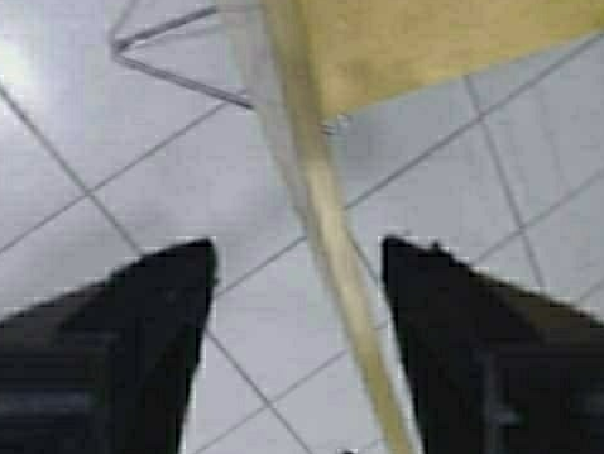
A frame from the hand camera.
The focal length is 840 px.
[INFO] deeper object, the spot at (341, 33) vs the spot at (551, 58): spot at (551, 58)
[INFO] est. distance the spot at (561, 235) to the spot at (468, 95) (centimetres): 36.0
[INFO] depth of the spot at (120, 80) (centimetres): 94.1
[INFO] the spot at (468, 95) depth from viewpoint (centimetres): 114.0
[INFO] the spot at (391, 5) depth (from camera) (centimetres): 69.7
[INFO] the spot at (561, 235) camera range (centimetres): 137.0
[INFO] camera-to-spot at (260, 191) distance (centimetres): 108.7
